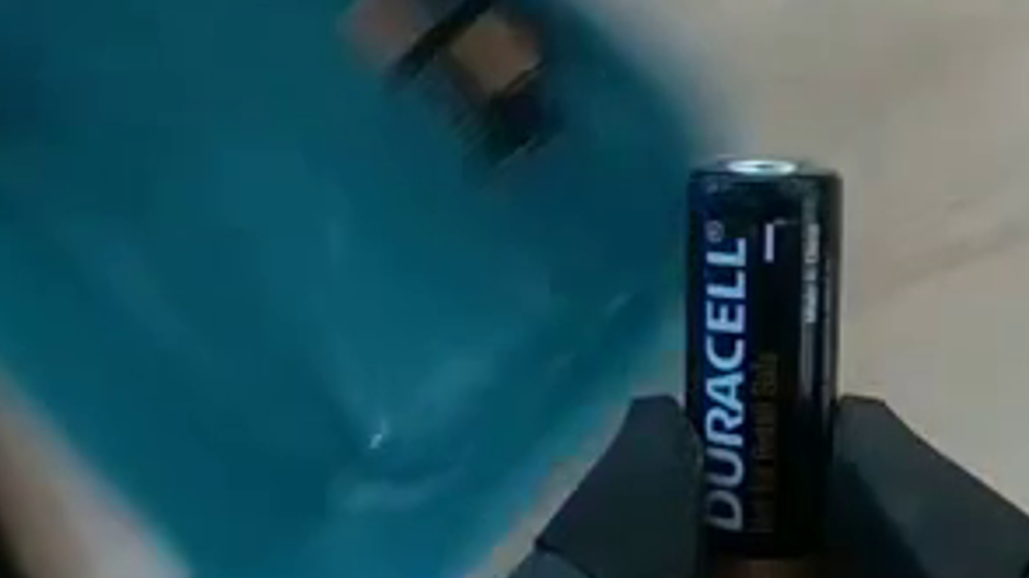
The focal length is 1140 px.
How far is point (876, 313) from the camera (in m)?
0.252
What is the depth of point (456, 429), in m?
0.266
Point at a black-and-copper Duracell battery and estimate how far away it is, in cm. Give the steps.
Pixel: (768, 201)
Edge pixels: (698, 434), (831, 434)
Size in the image = 831 - 698 = 133 px
True size ≈ 1.1 cm
Distance from the camera = focal length · true size / size in the image = 1140 · 1.1 / 133 = 9.4 cm
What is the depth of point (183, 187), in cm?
27.0
